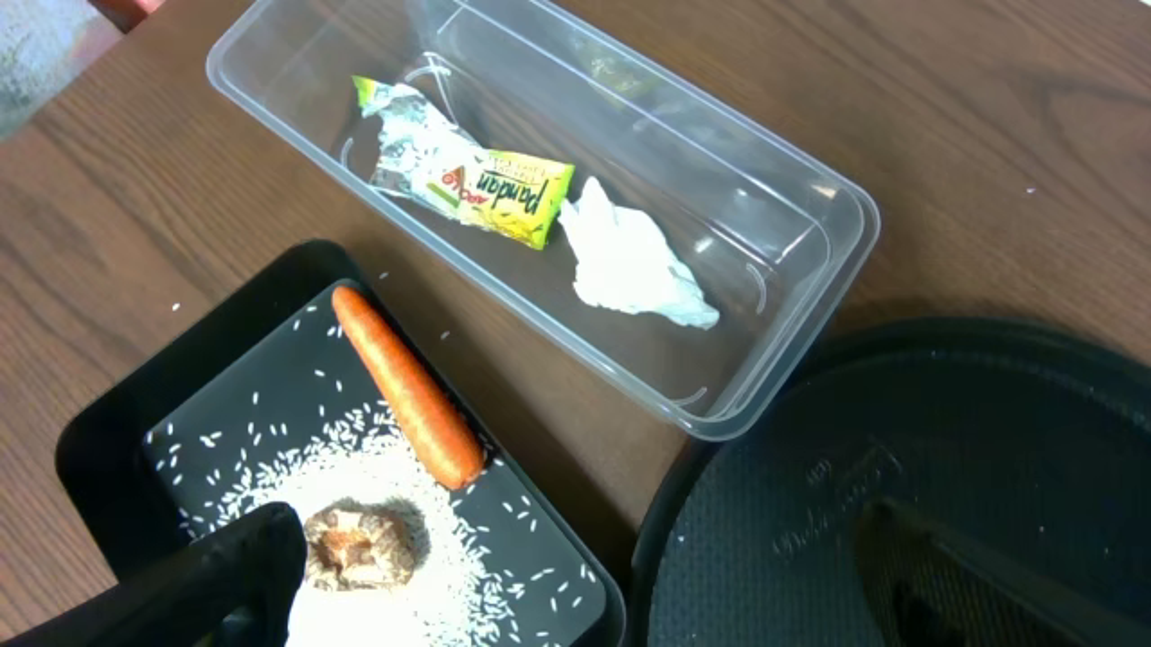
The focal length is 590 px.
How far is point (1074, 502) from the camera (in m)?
0.30
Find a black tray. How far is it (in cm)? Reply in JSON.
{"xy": [245, 349], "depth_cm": 34.5}
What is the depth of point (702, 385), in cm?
32.8
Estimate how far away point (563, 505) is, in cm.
31.6
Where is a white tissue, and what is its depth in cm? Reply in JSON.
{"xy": [633, 279], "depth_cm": 31.2}
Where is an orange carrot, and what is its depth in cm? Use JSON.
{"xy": [437, 432], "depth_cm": 30.6}
